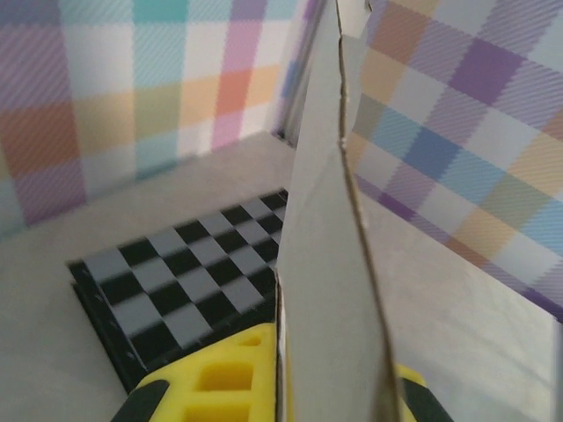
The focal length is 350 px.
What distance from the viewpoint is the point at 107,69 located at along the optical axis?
17.63 inches

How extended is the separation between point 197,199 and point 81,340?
11.34 inches

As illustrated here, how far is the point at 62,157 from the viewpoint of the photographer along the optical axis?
1.528 feet

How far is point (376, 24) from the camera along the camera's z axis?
684mm

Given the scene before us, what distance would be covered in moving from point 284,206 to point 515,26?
1.566ft

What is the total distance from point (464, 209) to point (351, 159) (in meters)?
0.272

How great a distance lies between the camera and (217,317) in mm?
406

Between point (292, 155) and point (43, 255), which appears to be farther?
point (292, 155)

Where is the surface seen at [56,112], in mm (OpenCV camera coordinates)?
(-275, -125, 427)

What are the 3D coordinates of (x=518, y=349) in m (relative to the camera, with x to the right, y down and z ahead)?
(0.386, 0.220, 0.546)

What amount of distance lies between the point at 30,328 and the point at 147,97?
0.344 meters

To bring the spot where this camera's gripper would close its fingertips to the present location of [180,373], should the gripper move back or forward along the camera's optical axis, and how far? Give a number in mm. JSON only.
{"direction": "back", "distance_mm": 27}

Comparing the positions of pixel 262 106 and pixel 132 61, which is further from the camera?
pixel 262 106

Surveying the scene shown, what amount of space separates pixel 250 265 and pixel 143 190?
0.246 meters

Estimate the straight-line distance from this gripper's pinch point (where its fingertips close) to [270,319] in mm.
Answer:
344

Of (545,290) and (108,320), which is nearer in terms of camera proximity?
(108,320)

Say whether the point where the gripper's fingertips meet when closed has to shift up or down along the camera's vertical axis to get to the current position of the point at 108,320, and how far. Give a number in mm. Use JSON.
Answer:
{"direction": "down", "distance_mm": 81}

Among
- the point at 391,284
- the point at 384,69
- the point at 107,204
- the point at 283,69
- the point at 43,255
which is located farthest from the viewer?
the point at 283,69

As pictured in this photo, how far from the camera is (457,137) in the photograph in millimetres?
674

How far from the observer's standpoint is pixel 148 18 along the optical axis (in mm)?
450

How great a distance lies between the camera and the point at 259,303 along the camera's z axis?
0.435m

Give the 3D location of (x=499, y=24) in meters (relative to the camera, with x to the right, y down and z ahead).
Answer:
(0.371, -0.314, 0.570)

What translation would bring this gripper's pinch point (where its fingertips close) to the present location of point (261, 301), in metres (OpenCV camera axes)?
(-0.020, 0.078, 0.345)

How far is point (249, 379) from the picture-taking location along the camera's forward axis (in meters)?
0.072

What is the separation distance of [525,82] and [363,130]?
307mm

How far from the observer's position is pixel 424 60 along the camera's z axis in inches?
25.87

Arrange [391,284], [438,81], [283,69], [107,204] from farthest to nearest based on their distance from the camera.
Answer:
[283,69]
[438,81]
[391,284]
[107,204]
